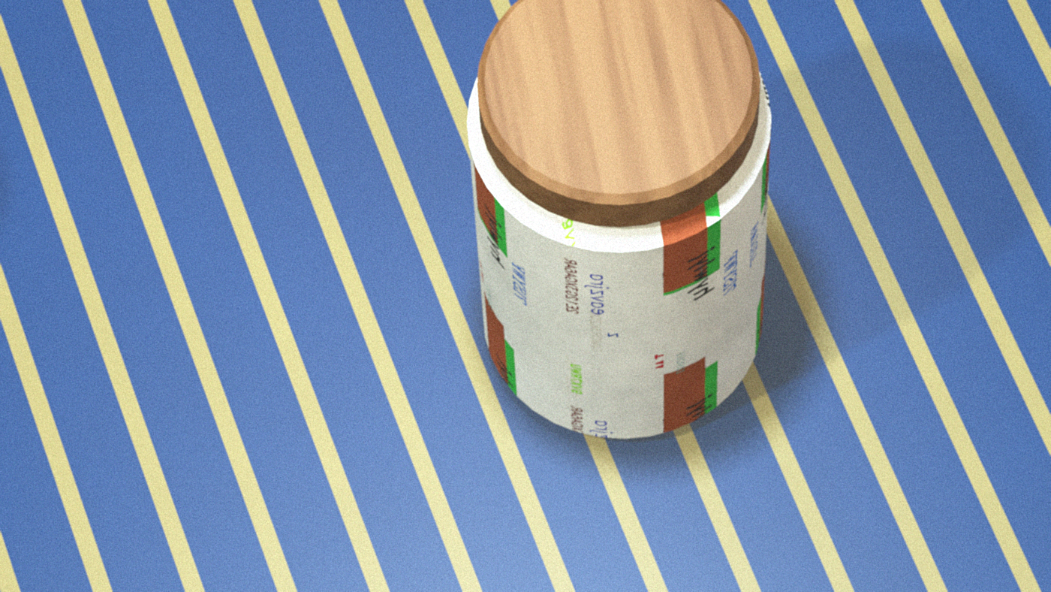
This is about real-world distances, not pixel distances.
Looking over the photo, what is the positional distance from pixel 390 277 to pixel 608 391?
0.088 metres

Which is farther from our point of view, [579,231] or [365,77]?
[365,77]

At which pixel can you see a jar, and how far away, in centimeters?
(621, 208), 101.8 centimeters

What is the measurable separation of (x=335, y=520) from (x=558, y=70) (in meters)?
0.156

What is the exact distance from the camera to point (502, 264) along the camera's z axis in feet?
3.504

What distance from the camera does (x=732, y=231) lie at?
1047mm

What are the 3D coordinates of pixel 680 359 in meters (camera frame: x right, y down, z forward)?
(0.041, 0.017, 1.087)

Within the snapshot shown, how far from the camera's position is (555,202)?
1.024 m

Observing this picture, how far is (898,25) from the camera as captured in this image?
1189 mm

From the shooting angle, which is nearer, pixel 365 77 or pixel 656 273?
pixel 656 273

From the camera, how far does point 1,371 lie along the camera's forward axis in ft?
3.750

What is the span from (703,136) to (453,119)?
16.8 cm

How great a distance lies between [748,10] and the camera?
1.193m

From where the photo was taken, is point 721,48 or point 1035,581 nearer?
point 721,48

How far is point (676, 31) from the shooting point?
103.8 centimetres

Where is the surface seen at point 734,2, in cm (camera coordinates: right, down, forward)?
(6.0, -8.5, 119.4)

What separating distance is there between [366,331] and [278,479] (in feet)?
0.167

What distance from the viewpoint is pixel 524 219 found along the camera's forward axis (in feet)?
3.398
